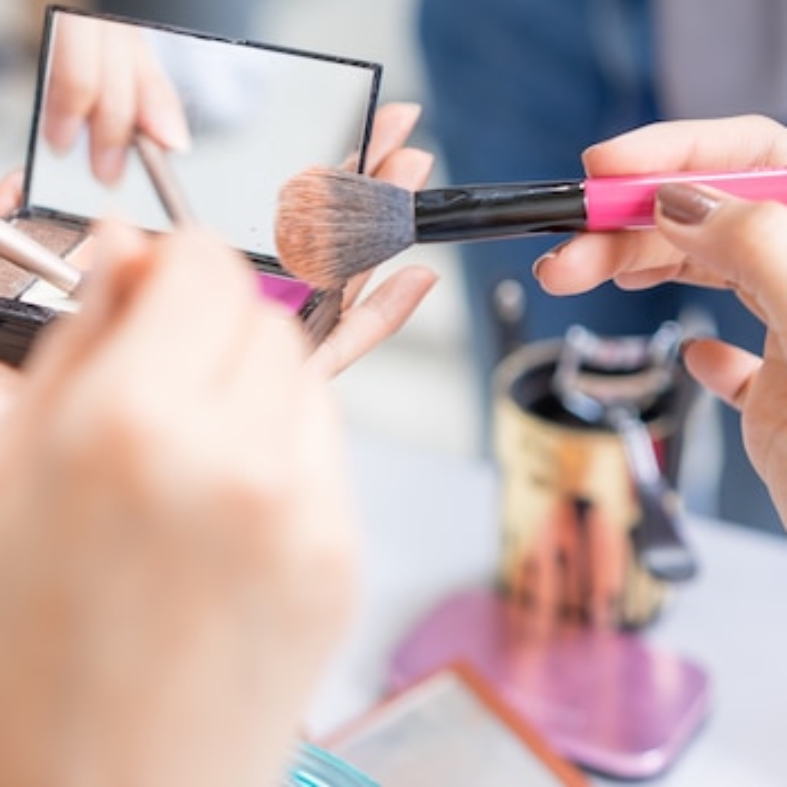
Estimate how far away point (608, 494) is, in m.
0.56
